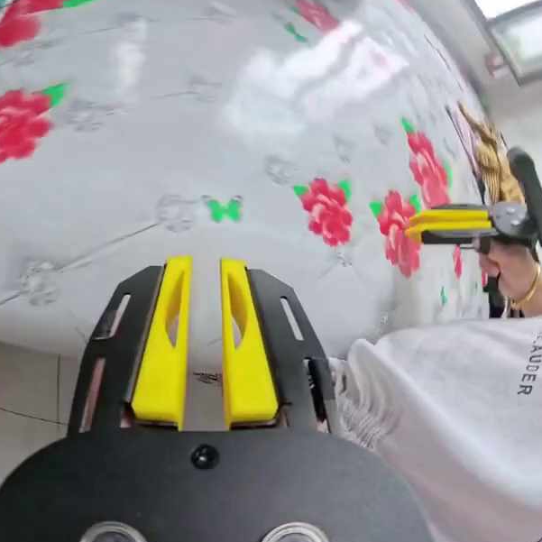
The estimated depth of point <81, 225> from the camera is 14.5 cm.
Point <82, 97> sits 14.4 cm from the camera.
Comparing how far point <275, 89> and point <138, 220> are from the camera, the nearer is point <138, 220>.
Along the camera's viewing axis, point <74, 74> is 13.7 cm out.
